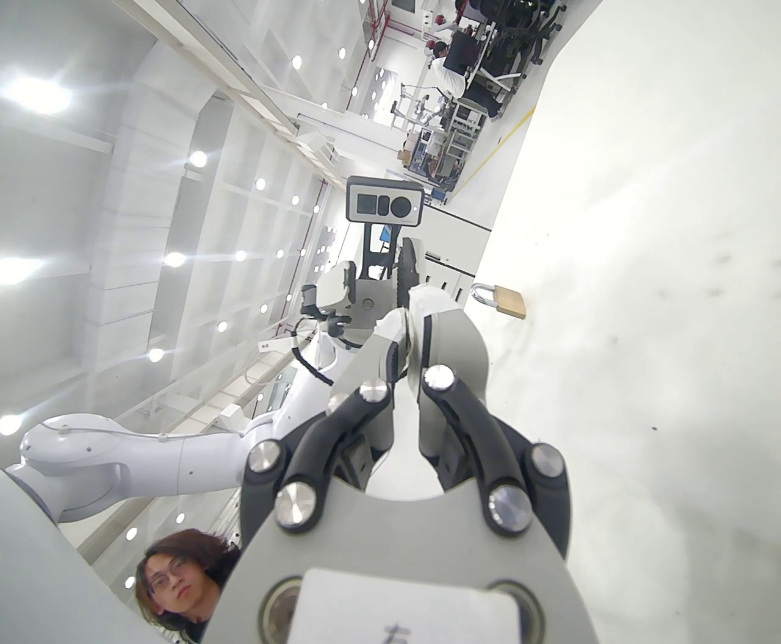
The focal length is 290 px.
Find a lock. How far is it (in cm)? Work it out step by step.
Position in the image: (506, 299)
Edge pixels: (470, 288), (525, 308)
Apparent size = sqrt((525 - 470)**2 + (308 - 288)**2) = 59 px
True size ~ 6.5 cm
Distance = focal length * true size / apparent size = 290 * 6.5 / 59 = 31.9 cm
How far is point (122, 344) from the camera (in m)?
3.291
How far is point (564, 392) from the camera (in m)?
0.220
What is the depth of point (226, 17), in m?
2.859
